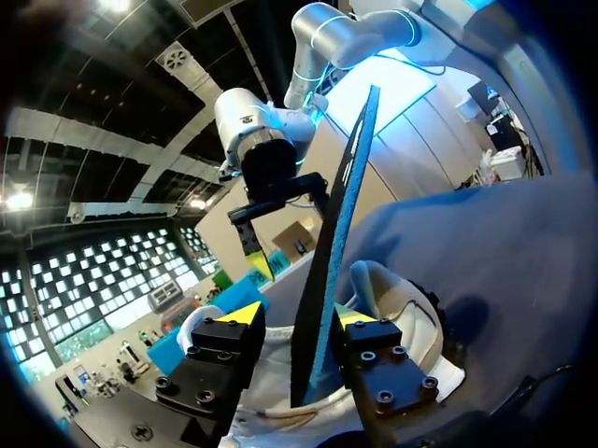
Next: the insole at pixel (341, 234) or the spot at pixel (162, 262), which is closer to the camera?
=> insole at pixel (341, 234)
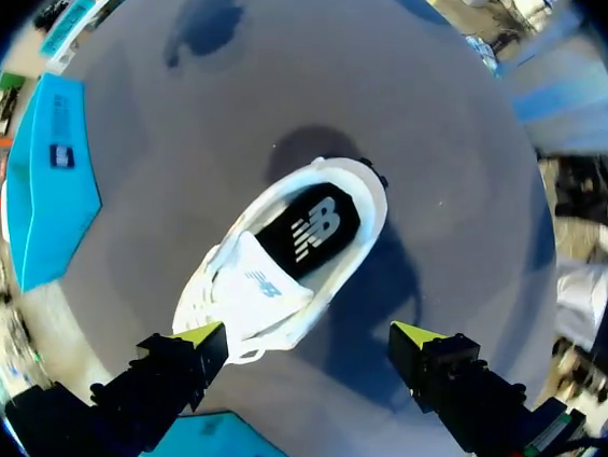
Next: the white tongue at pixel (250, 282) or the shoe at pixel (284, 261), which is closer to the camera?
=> white tongue
